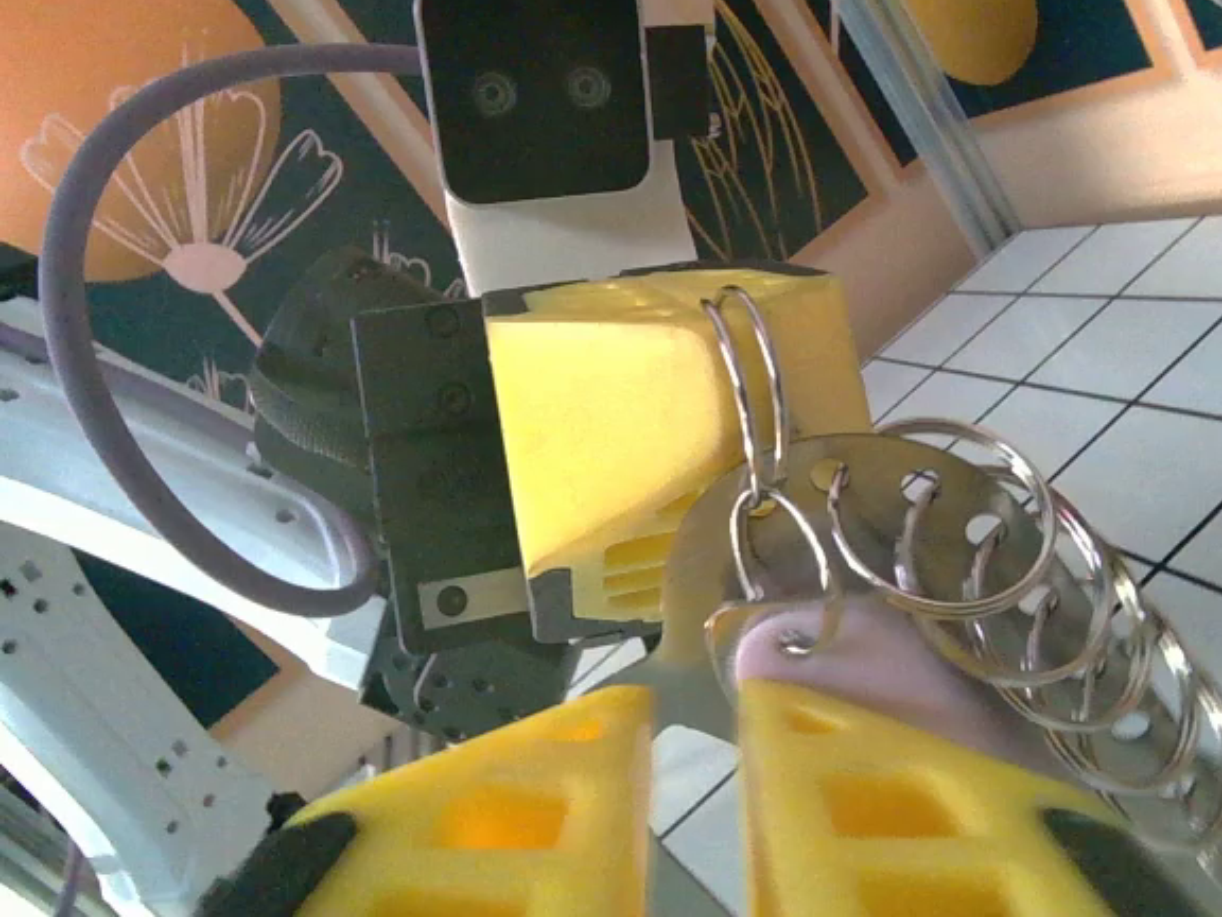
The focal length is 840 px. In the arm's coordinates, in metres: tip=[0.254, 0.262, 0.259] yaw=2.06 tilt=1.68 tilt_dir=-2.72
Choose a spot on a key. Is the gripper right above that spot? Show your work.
Key: at (839, 646)
Where the gripper would land: (696, 725)
Error right in the picture ≈ 0.020 m
Error up in the picture ≈ -0.004 m
Picture right, in the arm's axes = (cos(yaw), sin(yaw)) = (cos(2.06), sin(2.06)) = (-0.470, 0.883)
Picture up, in the arm's axes = (-sin(yaw), cos(yaw)) = (-0.883, -0.470)
Move = error right * picture right + error up * picture up = 0.020 * (-0.470, 0.883) + (-0.004) * (-0.883, -0.470) = (-0.006, 0.020) m
Target = tip + move = (0.254, 0.262) + (-0.006, 0.020) = (0.248, 0.282) m
Distance to move = sqrt((-0.006)^2 + 0.020^2) = 0.021 m
Lined up (within 0.02 m)? 0.021 >= 0.02, so no
